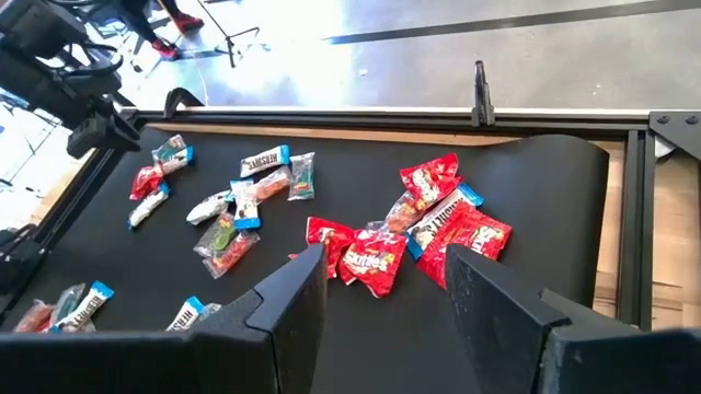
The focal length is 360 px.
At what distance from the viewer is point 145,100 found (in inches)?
109.76

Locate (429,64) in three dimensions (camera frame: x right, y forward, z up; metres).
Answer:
(0.366, 1.783, 0.670)

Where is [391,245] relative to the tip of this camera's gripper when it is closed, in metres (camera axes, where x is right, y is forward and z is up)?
(0.025, 0.262, -0.033)

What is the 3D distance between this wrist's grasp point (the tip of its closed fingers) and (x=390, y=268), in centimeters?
25.8

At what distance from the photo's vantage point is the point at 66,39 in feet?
1.48

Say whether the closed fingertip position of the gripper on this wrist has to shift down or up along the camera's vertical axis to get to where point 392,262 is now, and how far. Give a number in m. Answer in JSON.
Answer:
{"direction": "down", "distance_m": 0.049}

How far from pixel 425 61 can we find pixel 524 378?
6.262 ft

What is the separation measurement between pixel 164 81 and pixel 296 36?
1.21 m

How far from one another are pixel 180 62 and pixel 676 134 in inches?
128.07

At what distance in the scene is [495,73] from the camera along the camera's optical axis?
5.209 ft

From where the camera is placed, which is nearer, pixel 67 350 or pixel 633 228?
pixel 67 350

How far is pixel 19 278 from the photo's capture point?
0.60 metres

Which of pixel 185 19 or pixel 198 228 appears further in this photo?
pixel 185 19

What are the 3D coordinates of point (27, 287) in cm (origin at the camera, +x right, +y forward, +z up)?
(-57.4, 60.9, -15.8)

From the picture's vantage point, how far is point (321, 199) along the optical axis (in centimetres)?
46.5

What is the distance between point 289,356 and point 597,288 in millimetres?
326

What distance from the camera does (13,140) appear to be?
9.090ft

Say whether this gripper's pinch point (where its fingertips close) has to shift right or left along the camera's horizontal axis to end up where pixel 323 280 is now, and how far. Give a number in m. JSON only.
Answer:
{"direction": "left", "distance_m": 0.019}

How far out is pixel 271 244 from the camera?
0.46 m

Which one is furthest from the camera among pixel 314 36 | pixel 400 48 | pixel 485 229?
pixel 314 36

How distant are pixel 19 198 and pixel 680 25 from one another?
13.209 feet

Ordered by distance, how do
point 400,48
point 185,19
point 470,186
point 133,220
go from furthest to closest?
point 185,19 → point 400,48 → point 133,220 → point 470,186

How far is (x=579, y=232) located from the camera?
1.034 feet

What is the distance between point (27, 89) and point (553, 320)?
2.067 feet

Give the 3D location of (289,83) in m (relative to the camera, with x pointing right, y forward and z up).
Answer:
(-0.412, 2.151, 0.687)

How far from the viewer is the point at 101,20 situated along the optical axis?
8.641 ft

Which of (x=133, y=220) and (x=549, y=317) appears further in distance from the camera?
(x=133, y=220)
